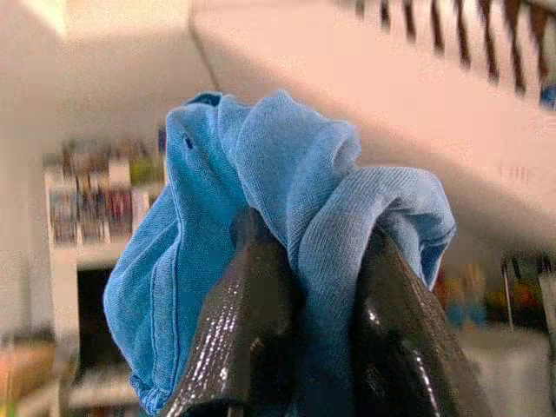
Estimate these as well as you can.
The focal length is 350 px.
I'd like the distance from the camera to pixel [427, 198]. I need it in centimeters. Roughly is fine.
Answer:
8 centimeters
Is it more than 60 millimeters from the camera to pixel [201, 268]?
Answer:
yes
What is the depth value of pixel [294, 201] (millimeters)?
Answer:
75 millimeters
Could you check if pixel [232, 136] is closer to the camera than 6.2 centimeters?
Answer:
no
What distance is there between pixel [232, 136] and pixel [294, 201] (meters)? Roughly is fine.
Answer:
0.04 meters
